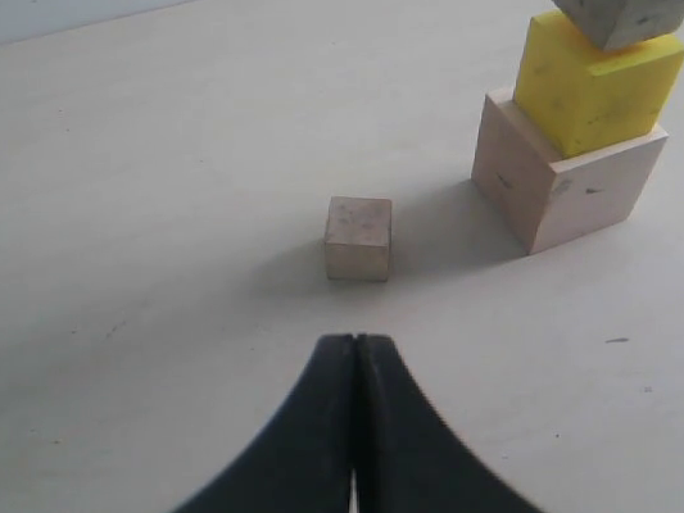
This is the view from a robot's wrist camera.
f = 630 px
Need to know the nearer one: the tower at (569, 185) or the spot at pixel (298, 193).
tower at (569, 185)
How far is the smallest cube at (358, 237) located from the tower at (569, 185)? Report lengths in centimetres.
13.0
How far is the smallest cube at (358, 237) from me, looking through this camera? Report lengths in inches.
15.2
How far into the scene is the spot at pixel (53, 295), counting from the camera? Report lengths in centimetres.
41.9
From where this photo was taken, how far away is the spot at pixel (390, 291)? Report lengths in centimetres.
40.9
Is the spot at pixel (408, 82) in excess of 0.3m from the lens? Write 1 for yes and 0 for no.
1
